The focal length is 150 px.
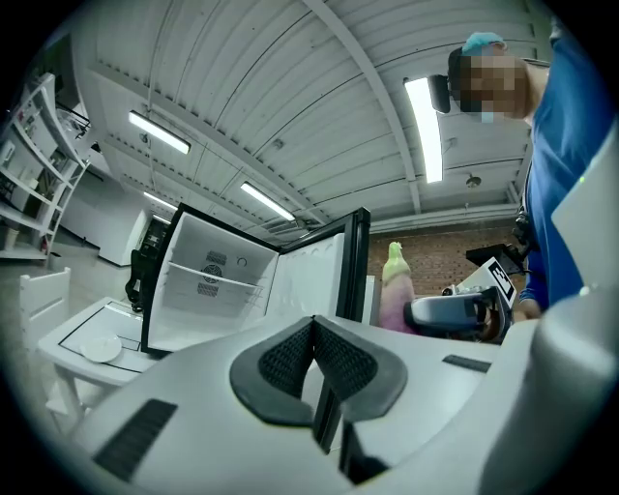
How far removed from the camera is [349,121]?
132.8 cm

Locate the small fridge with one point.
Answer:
[218, 281]

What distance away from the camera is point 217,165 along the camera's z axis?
2.268 meters

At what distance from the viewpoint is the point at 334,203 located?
2.894 meters

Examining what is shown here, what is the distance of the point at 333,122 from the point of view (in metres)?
1.382

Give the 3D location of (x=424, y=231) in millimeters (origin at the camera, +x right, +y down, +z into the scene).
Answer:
(2109, -271, 2342)

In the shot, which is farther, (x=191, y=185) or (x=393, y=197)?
(x=191, y=185)

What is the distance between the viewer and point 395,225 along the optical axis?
2.498 meters

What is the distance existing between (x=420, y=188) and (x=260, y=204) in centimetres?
332.3

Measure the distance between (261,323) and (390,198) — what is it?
2737 millimetres

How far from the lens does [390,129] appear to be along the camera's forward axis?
1280 millimetres

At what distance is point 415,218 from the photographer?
216.3 cm

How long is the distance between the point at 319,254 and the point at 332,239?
50 mm

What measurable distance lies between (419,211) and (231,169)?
348.6cm

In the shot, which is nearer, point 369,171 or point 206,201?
point 369,171

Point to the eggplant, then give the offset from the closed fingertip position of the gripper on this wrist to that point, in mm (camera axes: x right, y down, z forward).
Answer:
(395, 289), offset (75, -10, 20)

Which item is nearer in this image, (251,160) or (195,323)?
(195,323)

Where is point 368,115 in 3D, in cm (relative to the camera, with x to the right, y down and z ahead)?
(61.2, -141.4, 121.1)

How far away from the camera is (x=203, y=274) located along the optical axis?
16.43 inches
